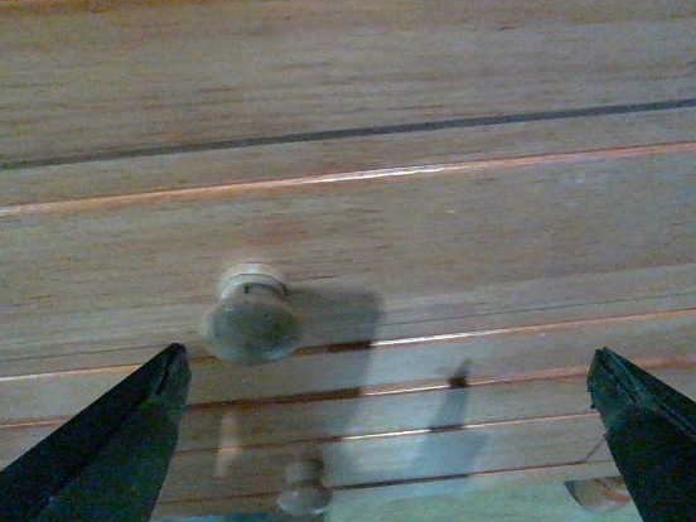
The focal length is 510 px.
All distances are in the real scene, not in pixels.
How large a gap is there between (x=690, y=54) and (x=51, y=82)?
10.6 centimetres

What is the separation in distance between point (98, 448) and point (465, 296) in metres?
0.093

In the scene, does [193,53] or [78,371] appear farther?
[78,371]

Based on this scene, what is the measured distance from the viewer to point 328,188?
0.332 feet

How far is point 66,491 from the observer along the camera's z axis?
6.4 centimetres

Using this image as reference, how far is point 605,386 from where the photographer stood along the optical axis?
98 mm

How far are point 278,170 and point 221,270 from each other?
0.032m

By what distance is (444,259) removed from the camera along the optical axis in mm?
121

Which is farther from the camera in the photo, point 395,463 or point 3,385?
point 395,463

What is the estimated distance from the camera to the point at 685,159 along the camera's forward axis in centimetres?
10.3

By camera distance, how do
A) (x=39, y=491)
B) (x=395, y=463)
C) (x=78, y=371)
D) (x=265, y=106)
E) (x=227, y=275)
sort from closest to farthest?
(x=39, y=491)
(x=265, y=106)
(x=227, y=275)
(x=78, y=371)
(x=395, y=463)

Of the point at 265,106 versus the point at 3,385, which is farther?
the point at 3,385

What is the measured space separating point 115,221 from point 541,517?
385 millimetres

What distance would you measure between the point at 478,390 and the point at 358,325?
64 millimetres

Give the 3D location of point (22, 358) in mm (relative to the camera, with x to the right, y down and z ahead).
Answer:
(-90, 27, 137)

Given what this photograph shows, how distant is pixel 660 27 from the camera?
81mm

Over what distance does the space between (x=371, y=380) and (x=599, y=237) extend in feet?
0.271

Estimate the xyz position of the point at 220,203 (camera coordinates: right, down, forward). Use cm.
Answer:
(-2.6, -1.2, 10.1)

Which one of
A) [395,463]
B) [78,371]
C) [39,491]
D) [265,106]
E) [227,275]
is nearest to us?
[39,491]

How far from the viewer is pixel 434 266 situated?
123mm

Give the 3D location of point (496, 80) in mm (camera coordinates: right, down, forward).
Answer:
(25, -31, 86)

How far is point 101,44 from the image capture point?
75 mm

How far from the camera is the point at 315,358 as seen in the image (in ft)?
0.497
